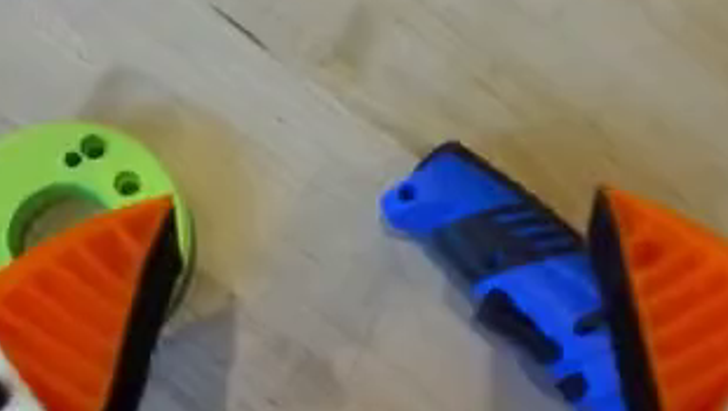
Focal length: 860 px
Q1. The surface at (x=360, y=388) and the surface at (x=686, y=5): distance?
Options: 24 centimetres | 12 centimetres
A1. 24 centimetres

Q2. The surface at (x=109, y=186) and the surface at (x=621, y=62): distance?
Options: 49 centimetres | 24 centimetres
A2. 24 centimetres

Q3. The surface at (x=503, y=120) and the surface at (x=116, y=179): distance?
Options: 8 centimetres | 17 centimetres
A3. 17 centimetres

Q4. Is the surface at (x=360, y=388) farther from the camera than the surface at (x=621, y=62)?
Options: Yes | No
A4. No

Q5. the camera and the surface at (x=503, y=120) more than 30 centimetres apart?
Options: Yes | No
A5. Yes

